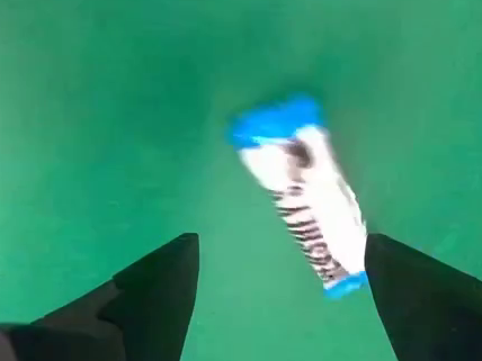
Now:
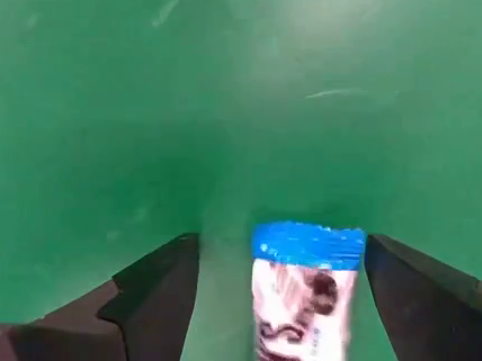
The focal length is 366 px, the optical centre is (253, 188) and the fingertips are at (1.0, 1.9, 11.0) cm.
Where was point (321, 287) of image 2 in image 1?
[299, 151]
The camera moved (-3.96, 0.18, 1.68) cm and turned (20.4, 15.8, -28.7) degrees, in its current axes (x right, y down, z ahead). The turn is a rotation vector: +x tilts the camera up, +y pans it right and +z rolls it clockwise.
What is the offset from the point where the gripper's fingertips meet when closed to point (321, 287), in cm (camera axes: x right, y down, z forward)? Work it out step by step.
In image 1: (299, 151)
Lens distortion: small
With the camera's turn undone = (299, 151) rotated by (-20.4, -15.8, 28.7) degrees = (180, 281)
Disparity in x = 180 − 321 = -141 px
Pixels from centre = 180 − 253 = -73 px
Depth = (focal length × move right − pixels from centre × move ahead) / disparity = (366 × (-3.96) − (-73) × 1.68) / (-141) = (-1449.36 − (-122.64)) / (-141) = -1326.72 / (-141) = 9.4 cm
Right of the camera = (x − centre x) × depth / focal length = (321 − 253) × 9.4 / 366 = 1.7 cm
Down from the camera = (y − centre y) × depth / focal length = (287 − 188) × 9.4 / 366 = 2.5 cm
From the fingertips = (right, down, depth) − fingertips = (1.7, 2.5, 9.4) − (1.0, 1.9, 11.0) = (0.7, 0.6, -1.6) cm
Is that point where the fingertips would close? yes
